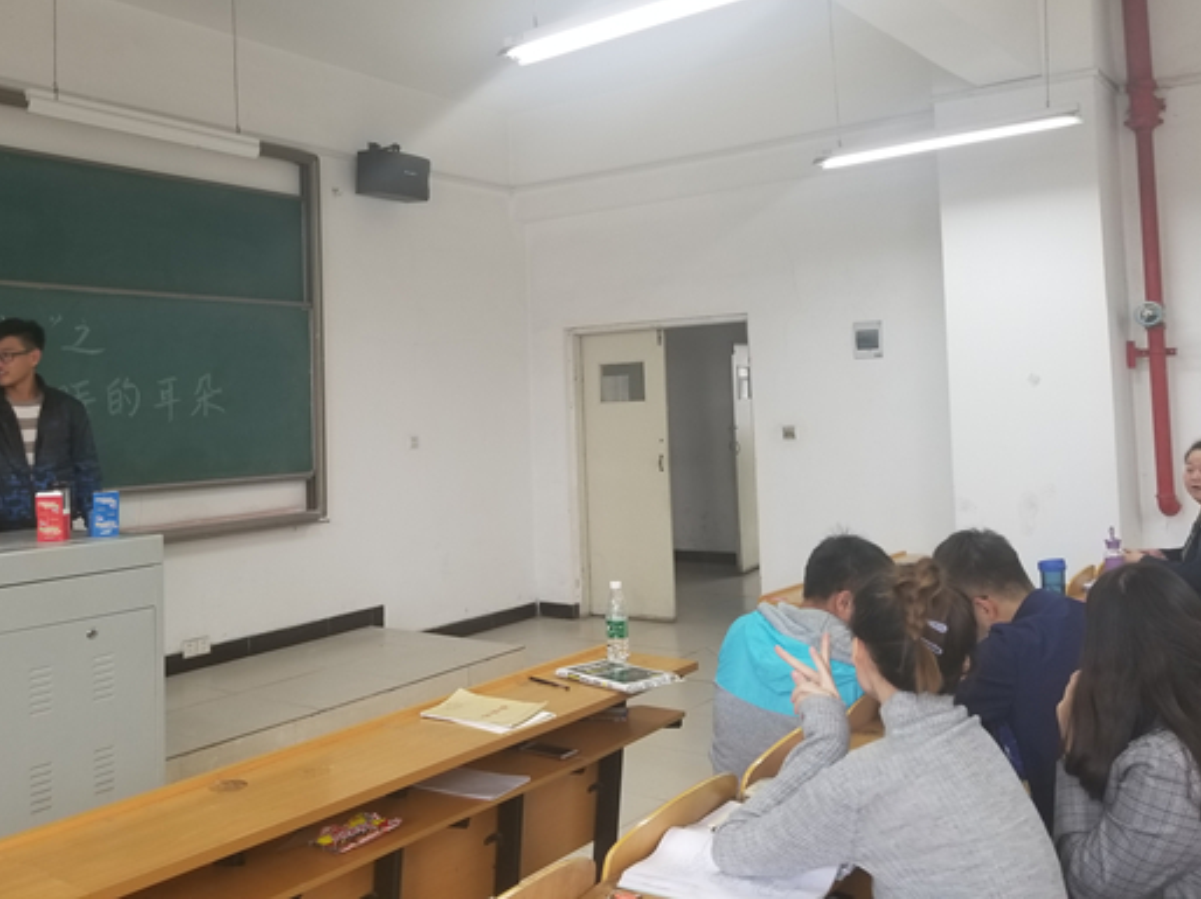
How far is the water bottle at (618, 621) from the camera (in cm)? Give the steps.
Opposite edges: (615, 580), (618, 663)
Real size ≈ 23.2 cm
Size in pixels = √((618 - 615)² + (663 - 580)²) = 83 px
Focal length ≈ 1120 px
Depth = focal length × real size / size in pixels = 1120 × 23.2 / 83 = 313.1 cm
